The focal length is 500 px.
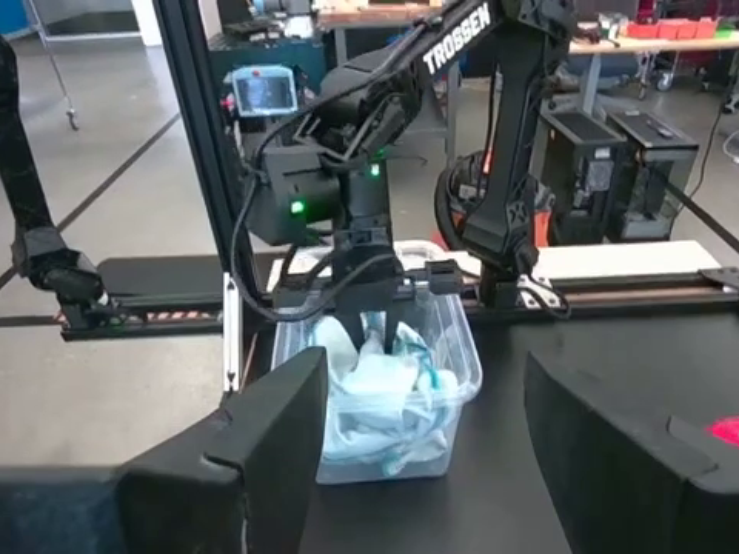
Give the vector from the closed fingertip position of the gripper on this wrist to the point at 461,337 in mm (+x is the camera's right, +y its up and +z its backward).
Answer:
(75, -39, -366)

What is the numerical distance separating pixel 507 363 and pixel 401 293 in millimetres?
260

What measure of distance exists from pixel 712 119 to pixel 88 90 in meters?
5.528

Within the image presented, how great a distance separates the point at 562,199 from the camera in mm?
2273

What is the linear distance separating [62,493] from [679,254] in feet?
3.079

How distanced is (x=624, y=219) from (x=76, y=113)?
4.459 metres

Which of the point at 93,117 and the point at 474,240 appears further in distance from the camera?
the point at 93,117

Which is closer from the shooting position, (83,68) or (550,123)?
(550,123)

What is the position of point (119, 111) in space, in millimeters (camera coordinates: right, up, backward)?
(-2169, 1437, -4351)

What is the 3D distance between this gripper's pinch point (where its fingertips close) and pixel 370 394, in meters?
0.314

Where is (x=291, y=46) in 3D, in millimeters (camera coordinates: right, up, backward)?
(-367, 1093, -2368)

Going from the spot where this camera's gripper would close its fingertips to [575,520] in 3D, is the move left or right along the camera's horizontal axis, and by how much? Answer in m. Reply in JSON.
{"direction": "right", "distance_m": 0.021}

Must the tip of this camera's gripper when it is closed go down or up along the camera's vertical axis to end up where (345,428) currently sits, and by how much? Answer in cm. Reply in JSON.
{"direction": "down", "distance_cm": 11.9}

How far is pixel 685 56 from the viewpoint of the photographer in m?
4.211

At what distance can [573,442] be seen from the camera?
0.270 ft

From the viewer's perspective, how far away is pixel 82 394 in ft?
5.904

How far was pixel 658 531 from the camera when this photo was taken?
0.062 metres

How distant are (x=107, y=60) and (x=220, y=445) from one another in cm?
622.6

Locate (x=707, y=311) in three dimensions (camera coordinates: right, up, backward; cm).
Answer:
(48.6, -5.0, -69.5)

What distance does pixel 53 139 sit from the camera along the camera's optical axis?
3.900 m

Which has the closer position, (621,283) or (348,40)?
(621,283)

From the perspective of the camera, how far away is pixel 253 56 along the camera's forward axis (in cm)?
238.9

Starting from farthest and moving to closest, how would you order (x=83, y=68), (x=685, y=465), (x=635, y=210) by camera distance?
(x=83, y=68) → (x=635, y=210) → (x=685, y=465)

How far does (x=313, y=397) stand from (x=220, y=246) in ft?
1.898

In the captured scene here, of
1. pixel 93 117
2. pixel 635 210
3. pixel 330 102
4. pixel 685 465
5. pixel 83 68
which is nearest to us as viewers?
pixel 685 465

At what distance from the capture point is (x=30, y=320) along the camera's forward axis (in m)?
2.152

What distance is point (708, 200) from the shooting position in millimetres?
2711
